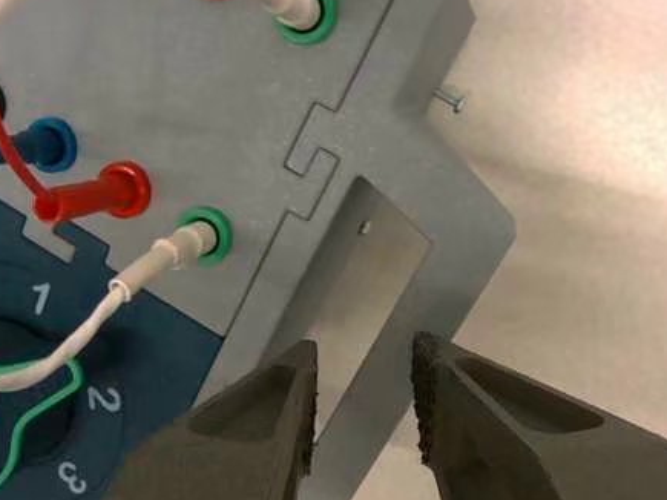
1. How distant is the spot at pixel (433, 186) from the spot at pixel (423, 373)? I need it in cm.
3.9 cm
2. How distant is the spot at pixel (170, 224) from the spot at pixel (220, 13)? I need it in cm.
4.9 cm
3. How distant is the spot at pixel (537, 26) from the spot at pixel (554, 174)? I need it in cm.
4.6 cm
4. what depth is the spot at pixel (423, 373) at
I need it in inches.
4.9 in
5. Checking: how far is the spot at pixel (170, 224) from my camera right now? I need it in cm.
15.4 cm
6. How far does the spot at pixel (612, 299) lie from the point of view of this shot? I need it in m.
0.211 m
